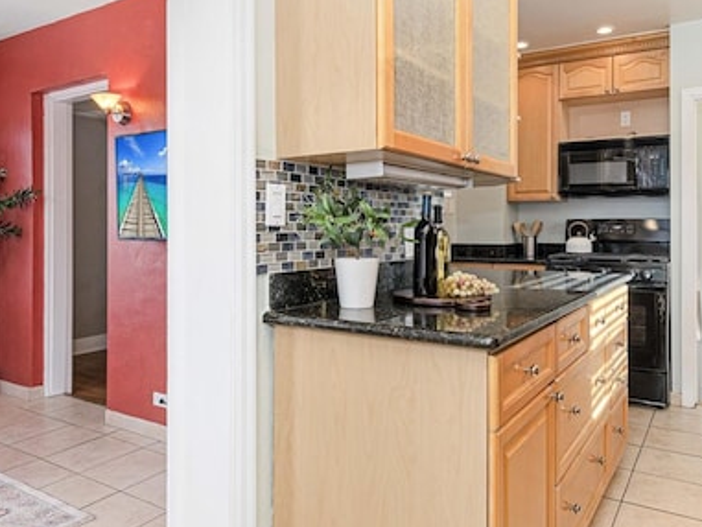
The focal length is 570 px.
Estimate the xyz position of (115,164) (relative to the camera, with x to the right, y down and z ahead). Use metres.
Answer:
(-1.38, -0.59, 3.51)

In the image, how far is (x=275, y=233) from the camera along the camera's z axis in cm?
164

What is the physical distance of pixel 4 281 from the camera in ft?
14.3

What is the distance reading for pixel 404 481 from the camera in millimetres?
1378

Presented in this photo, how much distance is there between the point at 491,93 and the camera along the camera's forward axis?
6.42ft

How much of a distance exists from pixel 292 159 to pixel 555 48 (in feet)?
10.5

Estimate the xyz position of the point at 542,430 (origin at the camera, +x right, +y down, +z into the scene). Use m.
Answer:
(0.52, 0.44, 1.52)

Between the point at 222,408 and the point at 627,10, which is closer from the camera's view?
the point at 222,408

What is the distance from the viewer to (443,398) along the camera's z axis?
131cm

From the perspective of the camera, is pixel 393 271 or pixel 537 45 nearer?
pixel 393 271

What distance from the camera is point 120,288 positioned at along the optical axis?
3504 millimetres

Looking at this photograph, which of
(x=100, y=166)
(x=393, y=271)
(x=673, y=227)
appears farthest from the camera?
(x=100, y=166)

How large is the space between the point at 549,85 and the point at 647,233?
1.31 metres

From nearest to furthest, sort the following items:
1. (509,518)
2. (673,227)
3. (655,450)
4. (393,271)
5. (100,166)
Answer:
(509,518), (393,271), (655,450), (673,227), (100,166)

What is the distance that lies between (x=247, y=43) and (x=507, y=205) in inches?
131

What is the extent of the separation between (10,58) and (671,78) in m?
4.52

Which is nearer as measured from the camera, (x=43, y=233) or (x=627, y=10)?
(x=627, y=10)

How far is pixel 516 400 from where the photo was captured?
1354mm

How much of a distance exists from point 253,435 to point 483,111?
1.25 m

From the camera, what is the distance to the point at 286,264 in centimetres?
169

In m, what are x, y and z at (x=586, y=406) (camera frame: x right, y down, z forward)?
(0.82, 0.49, 1.94)

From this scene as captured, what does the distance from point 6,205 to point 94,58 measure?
1.23 m

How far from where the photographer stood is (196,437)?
1.62 m
